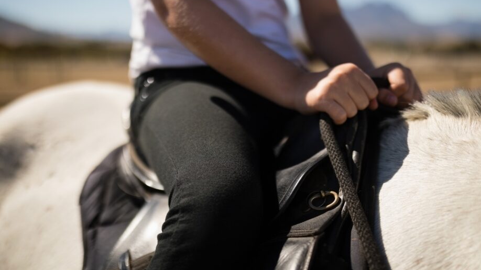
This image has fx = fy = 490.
Query: What distance separates the spot at pixel (443, 134) from the metal buckle seen at (324, 198) (meters)? Answer in JSON.
Result: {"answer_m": 0.140}
Query: What distance separates the spot at pixel (192, 37) from the spot at pixel (445, 234) (meters)? Answer in JSON.
Result: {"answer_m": 0.354}
Query: What's the camera's distance to the metal buckle seen at (324, 198) (meters)? Answer in JSON.
Result: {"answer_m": 0.503}
Query: Looking at this photo, what's the depth of the spot at pixel (443, 134) (meters)? Answer in JSON.
Result: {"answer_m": 0.513}
Query: Looking at this photo, is the spot at pixel (445, 234) farther from the camera than the spot at pixel (33, 233)? Answer in JSON.
Result: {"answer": false}
Query: What's the camera depth reading for the spot at pixel (192, 37) (meters)? Answer in JSON.
Result: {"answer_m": 0.592}
